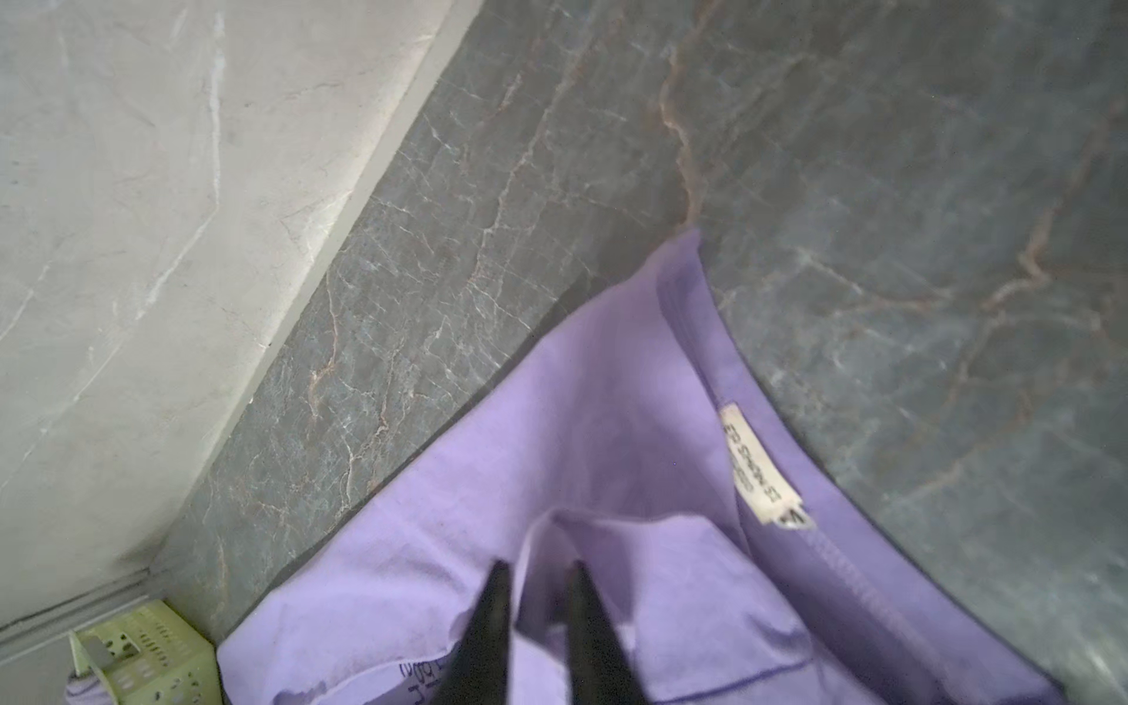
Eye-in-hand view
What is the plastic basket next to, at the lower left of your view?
The pale wall and the purple garment.

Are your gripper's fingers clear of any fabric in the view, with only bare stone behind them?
No, fabric is behind them.

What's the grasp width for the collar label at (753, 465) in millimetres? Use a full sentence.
The collar label at (753, 465) is roughly 16 millimeters across.

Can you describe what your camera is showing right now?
A purple garment with a cream label lies crumpled on a grey marble-patterned surface beneath your dark gripper fingers, with a pale veined wall and a yellow-green plastic basket off to the left.

